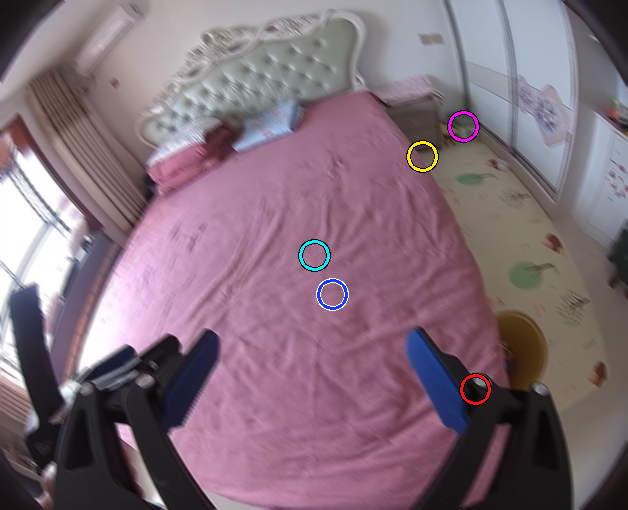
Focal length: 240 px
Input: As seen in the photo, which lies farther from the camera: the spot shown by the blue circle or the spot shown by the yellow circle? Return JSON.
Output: {"value": "spot shown by the yellow circle"}
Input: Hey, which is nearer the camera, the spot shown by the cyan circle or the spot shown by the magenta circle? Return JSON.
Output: {"value": "spot shown by the cyan circle"}
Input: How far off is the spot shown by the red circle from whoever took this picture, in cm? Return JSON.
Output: {"value_cm": 6.5}
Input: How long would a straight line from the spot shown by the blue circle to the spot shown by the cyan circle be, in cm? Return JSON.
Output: {"value_cm": 14.1}
